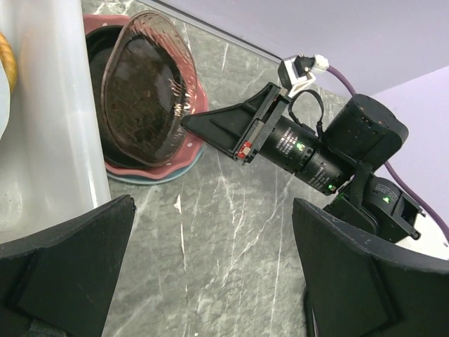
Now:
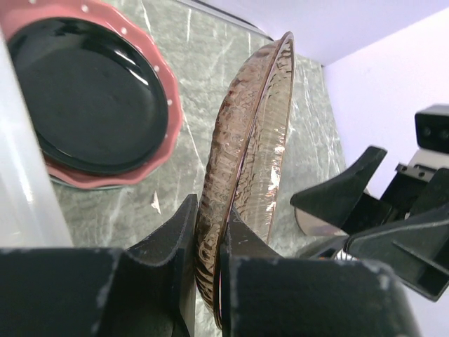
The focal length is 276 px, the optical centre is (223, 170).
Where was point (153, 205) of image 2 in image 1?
[175, 205]
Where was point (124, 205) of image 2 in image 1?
[151, 201]
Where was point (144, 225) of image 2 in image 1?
[165, 221]
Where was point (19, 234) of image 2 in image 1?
[76, 192]
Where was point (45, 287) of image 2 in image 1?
on the gripper
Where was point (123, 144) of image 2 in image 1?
[157, 148]
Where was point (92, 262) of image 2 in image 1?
on the gripper
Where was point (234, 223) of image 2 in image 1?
on the gripper
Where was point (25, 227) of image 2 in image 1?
[81, 186]
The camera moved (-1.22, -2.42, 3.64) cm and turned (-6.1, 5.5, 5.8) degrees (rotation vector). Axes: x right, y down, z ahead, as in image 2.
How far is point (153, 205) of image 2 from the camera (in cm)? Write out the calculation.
In image 1: (175, 205)
Lens distortion: small
Corrected for the turn = (175, 205) rotated by (6.1, -5.5, -5.8) degrees = (150, 182)
Shift in y = 182 − 205 = -23 px
Pixels from centre = 182 − 170 = 12 px
Depth = (focal length × move down − pixels from centre × move ahead) ÷ shift = (276 × (-2.42) − 12 × 3.64) ÷ (-23) = (-667.92 − 43.68) ÷ (-23) = -711.6 ÷ (-23) = 30.9 cm
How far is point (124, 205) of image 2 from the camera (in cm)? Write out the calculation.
In image 1: (151, 201)
Lens distortion: small
Corrected for the turn = (151, 201) rotated by (6.1, -5.5, -5.8) degrees = (125, 181)
Shift in y = 181 − 205 = -24 px
Pixels from centre = 181 − 170 = 11 px
Depth = (focal length × move down − pixels from centre × move ahead) ÷ shift = (276 × (-2.42) − 11 × 3.64) ÷ (-24) = (-667.92 − 40.04) ÷ (-24) = -707.96 ÷ (-24) = 29.5 cm
